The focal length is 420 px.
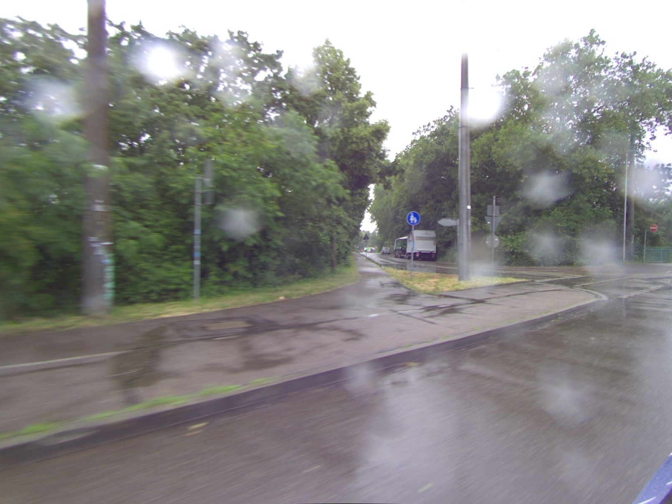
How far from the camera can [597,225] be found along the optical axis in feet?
103

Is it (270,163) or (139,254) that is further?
(270,163)

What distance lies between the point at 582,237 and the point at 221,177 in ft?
98.1

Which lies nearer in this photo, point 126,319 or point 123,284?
point 126,319

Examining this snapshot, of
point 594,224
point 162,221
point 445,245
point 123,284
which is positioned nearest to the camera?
point 123,284

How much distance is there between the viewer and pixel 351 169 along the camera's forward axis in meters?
24.3

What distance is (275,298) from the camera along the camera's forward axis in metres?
10.7

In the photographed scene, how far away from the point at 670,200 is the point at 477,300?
42.0m

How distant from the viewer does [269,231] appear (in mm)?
12609

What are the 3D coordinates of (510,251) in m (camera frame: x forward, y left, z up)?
(33.87, -14.38, 0.05)

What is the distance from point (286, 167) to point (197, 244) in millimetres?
3270

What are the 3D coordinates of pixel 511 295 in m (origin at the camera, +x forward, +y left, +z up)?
(11.61, -4.96, -1.17)

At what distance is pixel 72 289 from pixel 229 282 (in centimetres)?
374

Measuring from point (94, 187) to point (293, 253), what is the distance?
11.1 meters

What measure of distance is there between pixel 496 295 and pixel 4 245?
35.4 feet

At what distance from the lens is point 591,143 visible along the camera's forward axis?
1159 inches

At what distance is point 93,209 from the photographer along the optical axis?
315 inches

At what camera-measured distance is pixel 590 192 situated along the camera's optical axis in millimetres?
33350

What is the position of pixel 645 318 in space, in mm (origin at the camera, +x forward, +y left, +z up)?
(8573, -6508, -1341)

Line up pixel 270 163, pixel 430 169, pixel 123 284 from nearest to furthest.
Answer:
pixel 123 284
pixel 270 163
pixel 430 169

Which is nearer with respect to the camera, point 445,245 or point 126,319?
point 126,319

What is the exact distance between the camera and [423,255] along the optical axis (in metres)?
50.2

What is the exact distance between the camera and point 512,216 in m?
35.1
